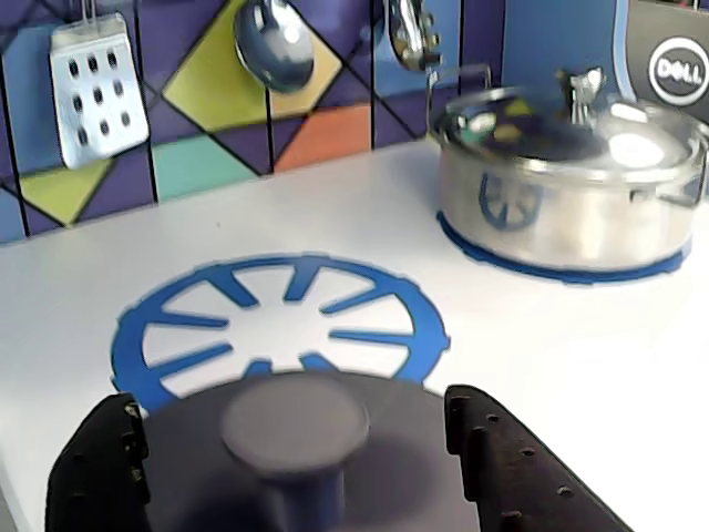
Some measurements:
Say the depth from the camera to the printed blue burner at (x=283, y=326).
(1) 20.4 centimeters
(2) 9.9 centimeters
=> (1) 20.4 centimeters
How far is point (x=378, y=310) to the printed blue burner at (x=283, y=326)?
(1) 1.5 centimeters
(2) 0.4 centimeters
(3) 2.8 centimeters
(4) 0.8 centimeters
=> (3) 2.8 centimeters
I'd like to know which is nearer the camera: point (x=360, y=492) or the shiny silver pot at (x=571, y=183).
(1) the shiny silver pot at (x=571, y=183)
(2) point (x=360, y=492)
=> (2) point (x=360, y=492)
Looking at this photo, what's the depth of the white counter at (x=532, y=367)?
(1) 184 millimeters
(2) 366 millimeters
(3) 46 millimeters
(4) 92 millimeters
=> (1) 184 millimeters
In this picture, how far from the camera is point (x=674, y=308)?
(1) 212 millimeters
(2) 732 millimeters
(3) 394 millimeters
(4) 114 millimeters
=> (1) 212 millimeters
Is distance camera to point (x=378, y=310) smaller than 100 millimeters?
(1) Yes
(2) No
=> (2) No
